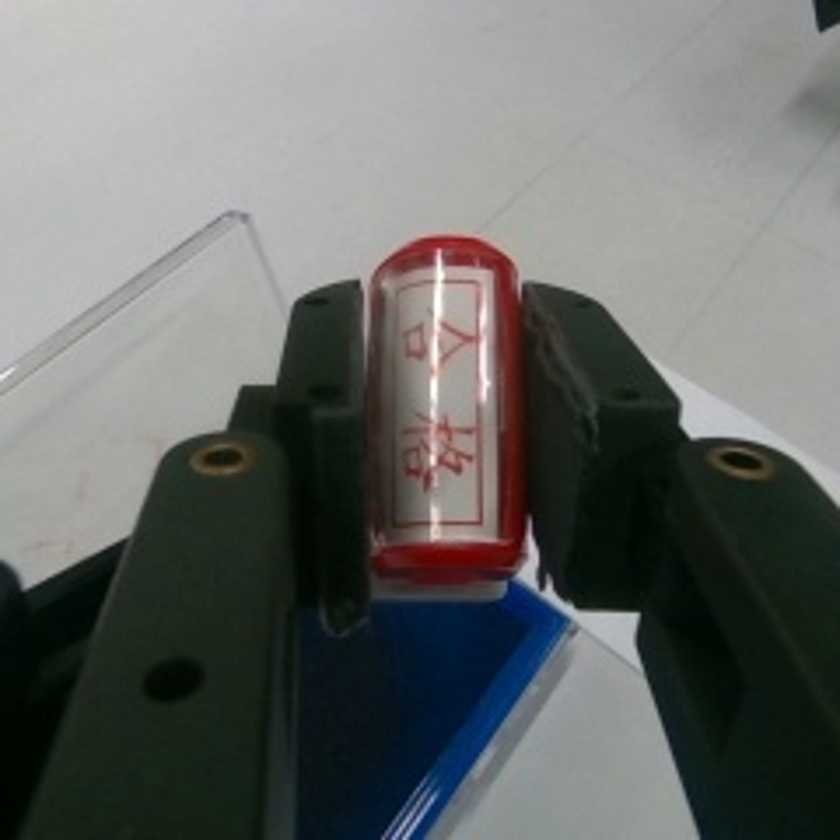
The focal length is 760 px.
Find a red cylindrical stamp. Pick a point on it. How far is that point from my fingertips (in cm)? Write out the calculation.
Where the fingertips would meet: pixel (422, 387), depth ≈ 10.8 cm
Red cylindrical stamp: pixel (446, 498), depth ≈ 10.1 cm
Forward = object depth − fingertip depth = 10.1 − 10.8 = -0.7 cm
Right of the fingertips ≈ 0.3 cm
Down from the fingertips ≈ 1.5 cm
Straight-line distance = √(forward² + right² + down²) = √((-0.7)² + 0.3² + 1.5²) = 1.7 cm
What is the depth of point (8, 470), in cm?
24.3
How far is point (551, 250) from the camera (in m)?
0.312
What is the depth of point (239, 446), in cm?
8.2
